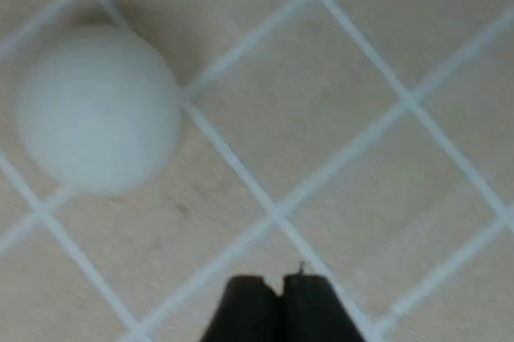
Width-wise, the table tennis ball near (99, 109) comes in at 3.9 centimetres.
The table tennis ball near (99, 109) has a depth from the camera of 20.3 centimetres.
